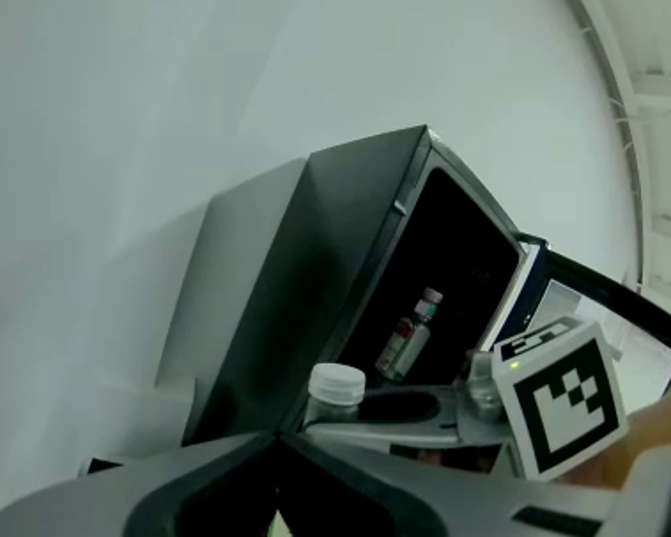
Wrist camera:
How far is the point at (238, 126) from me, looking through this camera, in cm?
46.7 centimeters, roughly.
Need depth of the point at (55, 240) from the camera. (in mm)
It's 322 millimeters away.
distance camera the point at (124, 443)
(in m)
I'd estimate 0.476 meters.
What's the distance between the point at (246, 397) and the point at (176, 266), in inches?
Just about 12.0 inches.
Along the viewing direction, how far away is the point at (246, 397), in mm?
Looks like 475 millimeters.
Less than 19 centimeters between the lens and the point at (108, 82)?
no
